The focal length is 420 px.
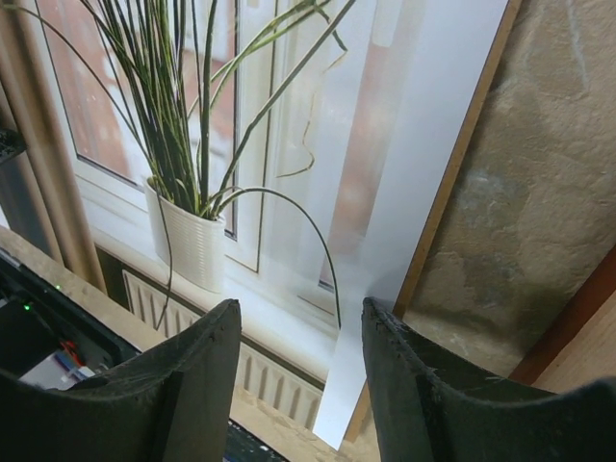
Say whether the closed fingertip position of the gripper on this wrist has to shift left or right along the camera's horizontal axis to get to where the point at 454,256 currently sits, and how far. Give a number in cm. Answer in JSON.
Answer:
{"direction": "right", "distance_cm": 4.8}

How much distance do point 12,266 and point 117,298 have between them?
0.176 meters

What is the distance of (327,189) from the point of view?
136mm

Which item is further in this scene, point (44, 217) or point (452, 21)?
point (44, 217)

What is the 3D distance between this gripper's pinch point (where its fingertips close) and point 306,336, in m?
0.038

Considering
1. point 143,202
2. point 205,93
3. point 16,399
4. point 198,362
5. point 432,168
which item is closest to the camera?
point 16,399

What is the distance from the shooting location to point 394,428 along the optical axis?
91 mm

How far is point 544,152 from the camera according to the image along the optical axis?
9.9cm

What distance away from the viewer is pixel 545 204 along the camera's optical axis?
0.105 m

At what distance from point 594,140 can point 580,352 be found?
6.0 cm

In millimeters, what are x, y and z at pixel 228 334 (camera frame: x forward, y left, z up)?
(120, 23, -30)

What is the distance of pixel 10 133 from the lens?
219 mm

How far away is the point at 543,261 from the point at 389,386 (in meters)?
0.055

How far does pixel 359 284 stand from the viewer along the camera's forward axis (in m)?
0.148

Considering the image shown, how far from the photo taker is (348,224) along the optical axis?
0.138 metres

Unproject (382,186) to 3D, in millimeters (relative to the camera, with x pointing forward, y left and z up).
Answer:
(124, -22, 13)

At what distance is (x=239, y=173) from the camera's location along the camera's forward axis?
153 millimetres

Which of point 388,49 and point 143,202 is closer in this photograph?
point 388,49

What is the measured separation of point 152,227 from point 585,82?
0.588 ft

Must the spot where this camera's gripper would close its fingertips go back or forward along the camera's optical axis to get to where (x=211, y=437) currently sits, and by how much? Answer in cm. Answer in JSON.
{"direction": "back", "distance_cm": 4.9}

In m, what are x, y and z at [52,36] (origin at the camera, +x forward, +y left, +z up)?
(0.169, 0.105, 0.080)

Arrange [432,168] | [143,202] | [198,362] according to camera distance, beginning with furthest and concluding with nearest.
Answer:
[143,202] → [432,168] → [198,362]

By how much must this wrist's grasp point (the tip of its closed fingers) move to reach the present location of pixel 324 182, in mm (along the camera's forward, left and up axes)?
(-13, -9, 44)

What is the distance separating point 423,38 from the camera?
9.9 centimetres

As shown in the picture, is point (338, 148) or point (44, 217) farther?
point (44, 217)

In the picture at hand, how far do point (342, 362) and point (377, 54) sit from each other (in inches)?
4.79
